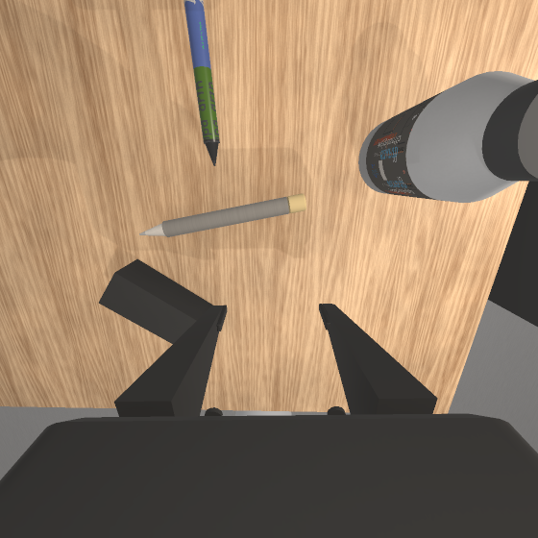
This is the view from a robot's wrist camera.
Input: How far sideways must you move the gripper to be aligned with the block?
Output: I'd say 8.6 cm to the left.
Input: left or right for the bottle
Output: The bottle? right.
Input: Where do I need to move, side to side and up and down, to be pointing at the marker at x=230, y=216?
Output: 3.0 cm to the left and 4.9 cm up, then it's aligned.
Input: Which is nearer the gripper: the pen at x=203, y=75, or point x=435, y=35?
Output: The pen at x=203, y=75 is the closer one.
